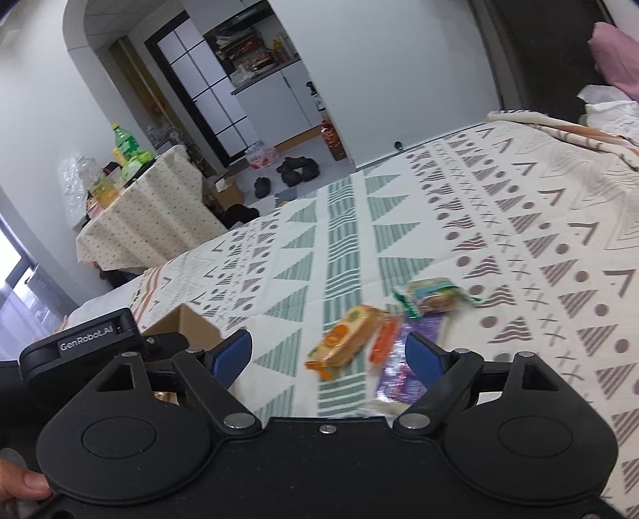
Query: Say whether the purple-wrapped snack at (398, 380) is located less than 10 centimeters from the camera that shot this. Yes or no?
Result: no
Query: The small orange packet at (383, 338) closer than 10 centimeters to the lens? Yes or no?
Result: no
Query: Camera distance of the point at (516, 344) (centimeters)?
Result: It's roughly 22.7 centimeters from the lens.
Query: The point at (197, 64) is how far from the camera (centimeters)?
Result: Close to 240.6 centimeters.
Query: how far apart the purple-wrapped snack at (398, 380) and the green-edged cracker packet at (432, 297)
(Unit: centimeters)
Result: My estimate is 8.5 centimeters.
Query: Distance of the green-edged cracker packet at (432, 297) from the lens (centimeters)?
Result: Roughly 26.8 centimeters.
